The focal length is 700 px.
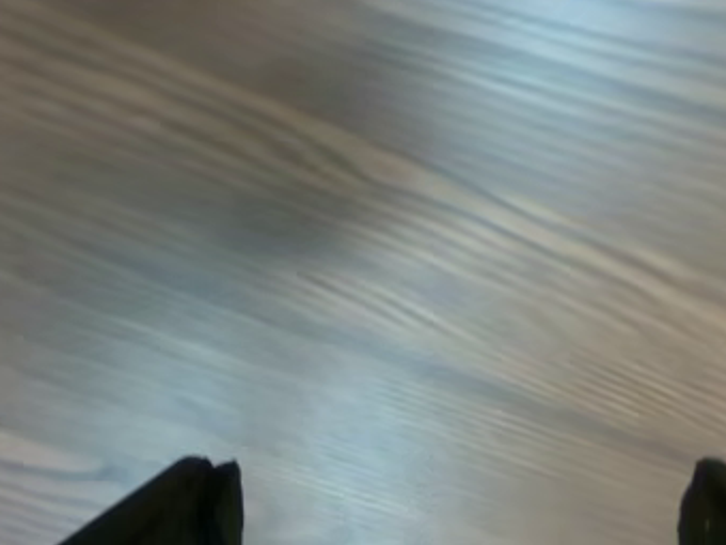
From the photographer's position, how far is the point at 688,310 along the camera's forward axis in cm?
26.4

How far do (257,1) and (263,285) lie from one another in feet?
0.324

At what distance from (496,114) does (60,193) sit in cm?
15.3

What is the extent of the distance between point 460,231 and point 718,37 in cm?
11.2

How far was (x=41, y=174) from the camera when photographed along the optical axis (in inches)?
9.71

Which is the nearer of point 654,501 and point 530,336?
point 530,336

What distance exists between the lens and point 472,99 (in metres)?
0.235

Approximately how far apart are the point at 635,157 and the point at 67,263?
0.680 feet

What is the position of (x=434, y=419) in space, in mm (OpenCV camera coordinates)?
(30, 60, 283)

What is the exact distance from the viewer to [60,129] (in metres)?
0.241

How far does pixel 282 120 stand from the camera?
0.239m

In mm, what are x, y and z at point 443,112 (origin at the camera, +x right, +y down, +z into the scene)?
(28, -55, 236)

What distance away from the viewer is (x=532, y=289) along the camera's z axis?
0.261 meters

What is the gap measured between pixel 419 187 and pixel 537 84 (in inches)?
2.13

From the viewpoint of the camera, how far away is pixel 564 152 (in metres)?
0.241

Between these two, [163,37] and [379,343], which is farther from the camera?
[379,343]

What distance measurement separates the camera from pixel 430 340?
0.270 metres

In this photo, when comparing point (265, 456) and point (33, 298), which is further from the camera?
point (265, 456)

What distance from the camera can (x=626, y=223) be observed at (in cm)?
25.1

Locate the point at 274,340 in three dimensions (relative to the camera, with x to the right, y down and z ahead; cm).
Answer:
(-3.3, 2.6, 27.0)

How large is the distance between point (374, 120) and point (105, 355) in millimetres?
135

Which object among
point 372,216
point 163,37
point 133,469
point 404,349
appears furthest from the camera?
point 133,469

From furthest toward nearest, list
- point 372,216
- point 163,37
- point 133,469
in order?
point 133,469
point 372,216
point 163,37
